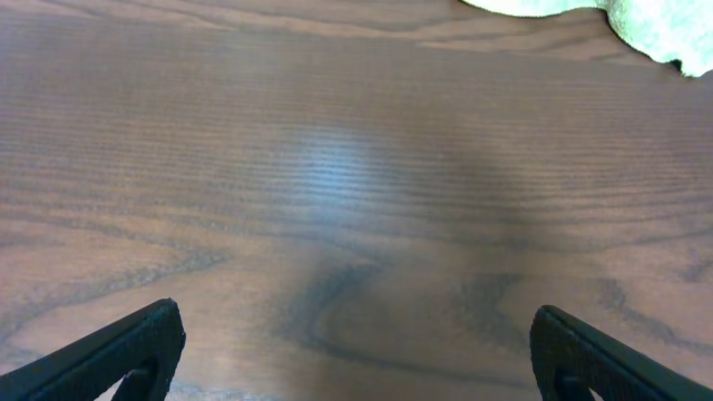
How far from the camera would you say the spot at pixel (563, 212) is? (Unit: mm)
220 millimetres
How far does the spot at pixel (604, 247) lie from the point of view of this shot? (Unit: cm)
21.1 centimetres
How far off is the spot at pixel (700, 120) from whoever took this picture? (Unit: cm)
26.6 centimetres
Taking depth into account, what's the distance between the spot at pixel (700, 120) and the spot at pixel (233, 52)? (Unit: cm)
34.9 centimetres
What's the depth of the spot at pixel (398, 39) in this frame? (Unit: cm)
28.5 centimetres
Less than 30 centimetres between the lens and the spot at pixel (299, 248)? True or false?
True
